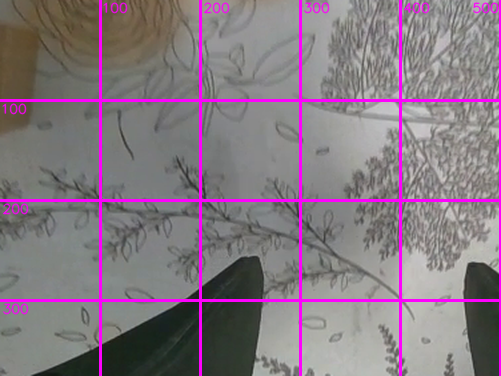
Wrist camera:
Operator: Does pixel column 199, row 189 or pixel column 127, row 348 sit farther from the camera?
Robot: pixel column 199, row 189
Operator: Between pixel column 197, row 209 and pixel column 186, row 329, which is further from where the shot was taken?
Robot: pixel column 197, row 209
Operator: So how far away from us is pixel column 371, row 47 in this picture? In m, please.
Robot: 0.164
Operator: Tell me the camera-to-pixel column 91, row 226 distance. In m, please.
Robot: 0.167
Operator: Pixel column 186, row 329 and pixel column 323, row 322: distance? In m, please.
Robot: 0.086
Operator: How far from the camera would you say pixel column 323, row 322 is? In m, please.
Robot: 0.178
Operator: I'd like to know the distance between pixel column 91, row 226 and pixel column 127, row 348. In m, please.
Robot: 0.078
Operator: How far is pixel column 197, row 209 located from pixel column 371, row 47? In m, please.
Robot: 0.068
